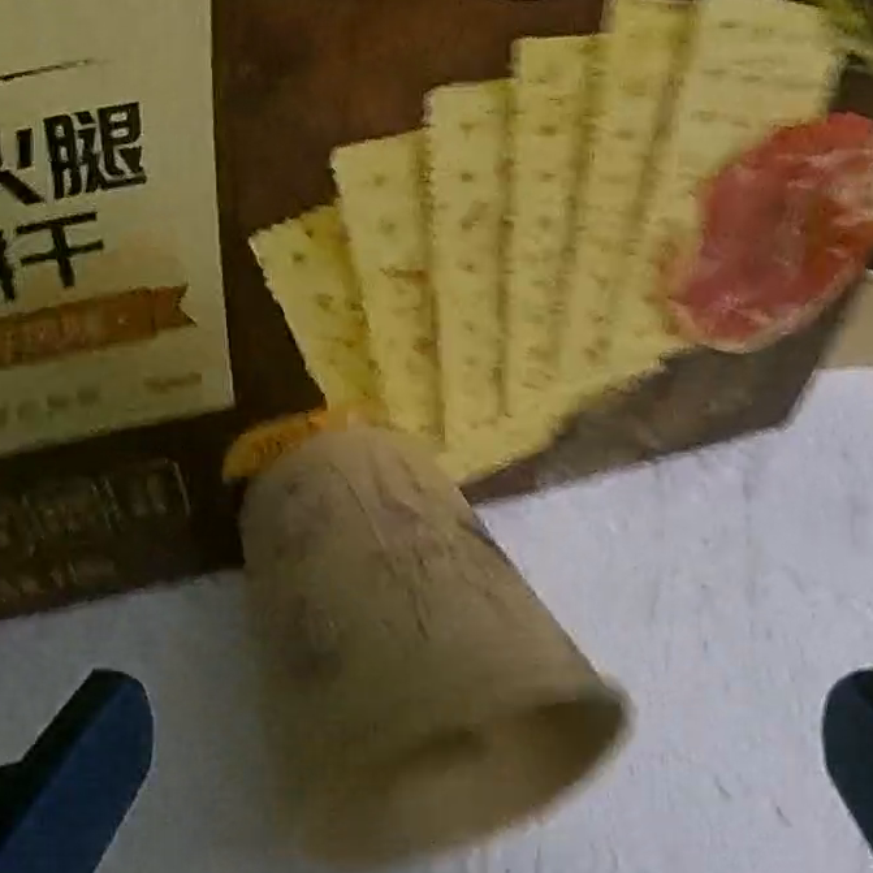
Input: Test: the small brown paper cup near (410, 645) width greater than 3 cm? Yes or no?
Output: yes
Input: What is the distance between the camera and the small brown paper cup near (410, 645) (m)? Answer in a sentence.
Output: The z-distance from the camera to the small brown paper cup near (410, 645) is 0.136 m.
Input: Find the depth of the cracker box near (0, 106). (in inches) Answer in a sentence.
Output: Seen from the camera, the cracker box near (0, 106) lies at a depth of 3.9 in.
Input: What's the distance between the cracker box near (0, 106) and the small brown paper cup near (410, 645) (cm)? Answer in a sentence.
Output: Measured point to point, the cracker box near (0, 106) and the small brown paper cup near (410, 645) are 11.4 cm apart.
